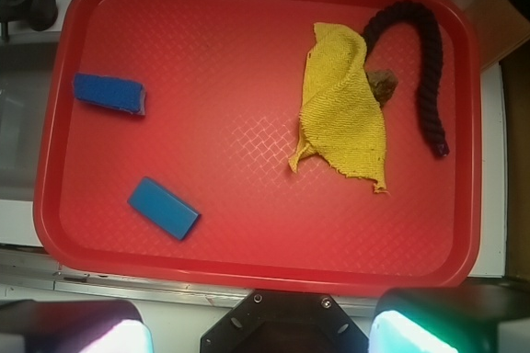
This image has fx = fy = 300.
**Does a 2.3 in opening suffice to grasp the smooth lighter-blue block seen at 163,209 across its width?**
Yes.

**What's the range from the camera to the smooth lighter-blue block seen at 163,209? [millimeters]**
287

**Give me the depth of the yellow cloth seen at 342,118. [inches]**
11.2

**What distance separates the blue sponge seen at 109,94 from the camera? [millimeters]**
288

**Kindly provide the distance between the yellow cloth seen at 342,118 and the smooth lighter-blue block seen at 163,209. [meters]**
0.190

